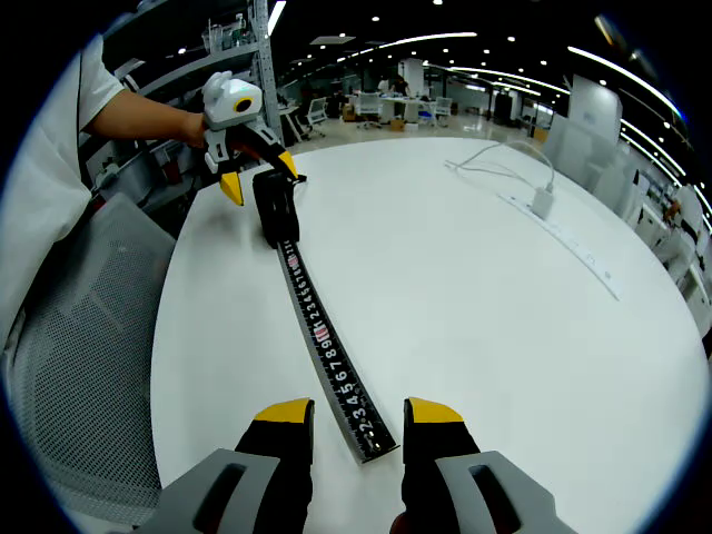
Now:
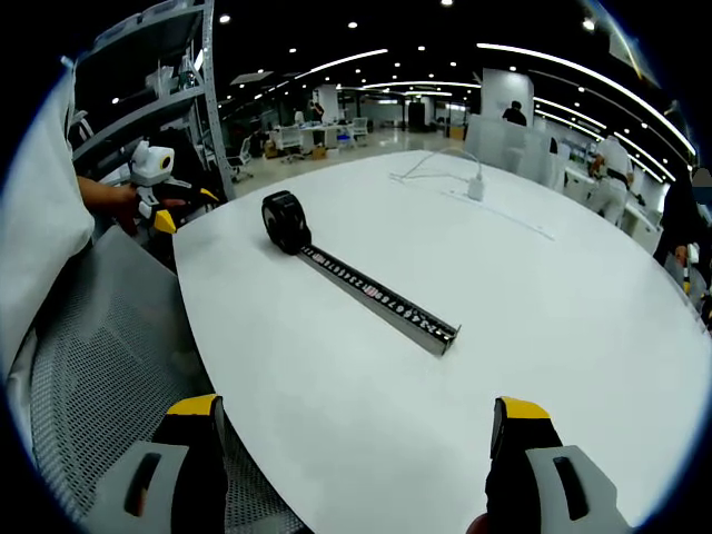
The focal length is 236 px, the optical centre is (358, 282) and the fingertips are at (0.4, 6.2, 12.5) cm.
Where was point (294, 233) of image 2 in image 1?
[279, 223]
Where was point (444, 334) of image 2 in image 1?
[377, 440]
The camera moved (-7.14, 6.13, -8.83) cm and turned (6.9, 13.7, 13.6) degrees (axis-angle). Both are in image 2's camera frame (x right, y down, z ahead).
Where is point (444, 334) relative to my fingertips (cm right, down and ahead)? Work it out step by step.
In image 1: (377, 440)
Lens distortion: too large to triangulate
Depth ≈ 20.1 cm
Right of the camera ≈ 7.9 cm
Down from the camera ≈ 4.7 cm
Offset = (right, down, depth) - fingertips = (7.9, 4.7, 20.1) - (0.4, 6.2, 12.5) = (7.5, -1.5, 7.6) cm
Between the fingers? no
